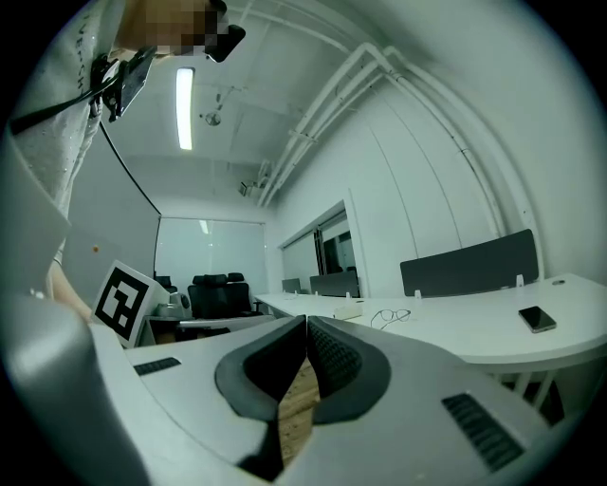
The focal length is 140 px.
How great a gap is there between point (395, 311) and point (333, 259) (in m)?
1.338

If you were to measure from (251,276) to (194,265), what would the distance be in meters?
1.155

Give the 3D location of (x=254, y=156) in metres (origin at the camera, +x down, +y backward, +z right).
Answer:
(-2.006, -2.858, -1.149)

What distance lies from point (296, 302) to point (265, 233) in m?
2.161

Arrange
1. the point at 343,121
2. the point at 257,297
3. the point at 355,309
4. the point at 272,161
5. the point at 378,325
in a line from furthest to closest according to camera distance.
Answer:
the point at 272,161
the point at 257,297
the point at 343,121
the point at 355,309
the point at 378,325

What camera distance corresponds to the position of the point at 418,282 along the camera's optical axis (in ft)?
2.491

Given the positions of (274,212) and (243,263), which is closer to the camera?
(243,263)

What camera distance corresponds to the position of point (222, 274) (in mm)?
1886

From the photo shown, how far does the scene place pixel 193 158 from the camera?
2638 mm

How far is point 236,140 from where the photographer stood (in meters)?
2.381

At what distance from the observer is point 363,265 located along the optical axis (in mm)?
1270

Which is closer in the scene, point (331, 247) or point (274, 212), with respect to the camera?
point (331, 247)

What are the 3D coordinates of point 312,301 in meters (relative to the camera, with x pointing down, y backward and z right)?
(0.585, -1.421, 0.074)

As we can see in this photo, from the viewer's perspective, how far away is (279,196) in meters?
3.427

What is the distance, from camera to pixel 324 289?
5.417 feet

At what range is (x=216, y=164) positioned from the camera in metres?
2.955

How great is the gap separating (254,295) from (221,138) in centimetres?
331.1

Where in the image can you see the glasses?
[389, 314]
